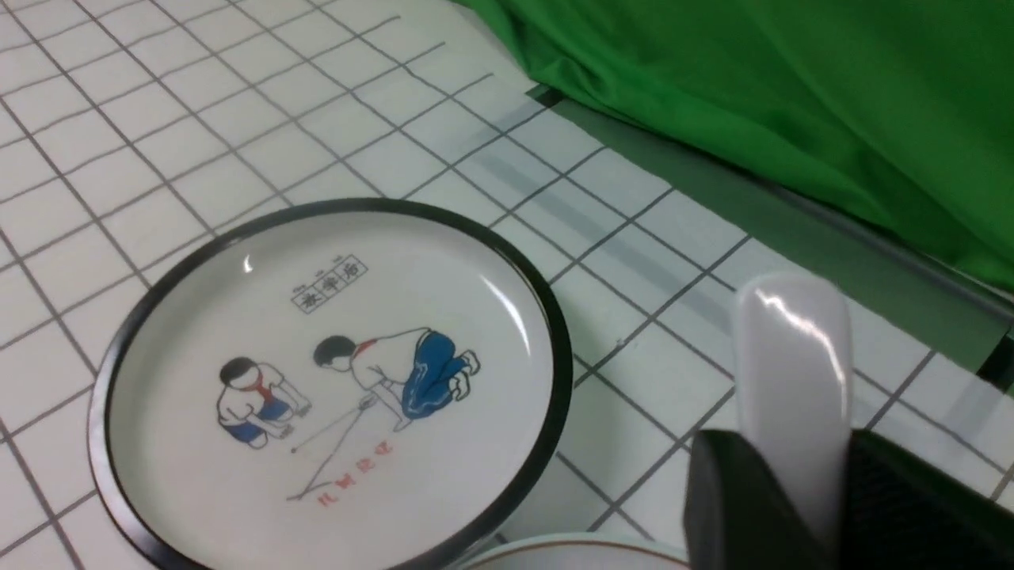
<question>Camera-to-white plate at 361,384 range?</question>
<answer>~30.7 cm.</answer>
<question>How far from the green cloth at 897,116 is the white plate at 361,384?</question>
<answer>~26.9 cm.</answer>
